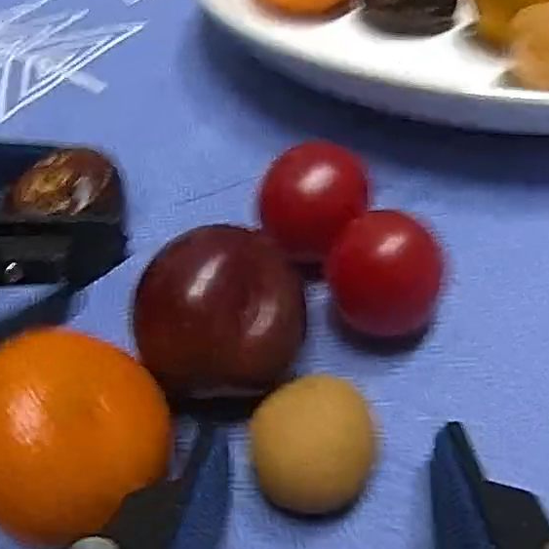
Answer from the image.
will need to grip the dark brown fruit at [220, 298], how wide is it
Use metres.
I'd put it at 0.037 metres.

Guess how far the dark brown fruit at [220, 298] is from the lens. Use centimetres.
About 11.7 centimetres from the camera.

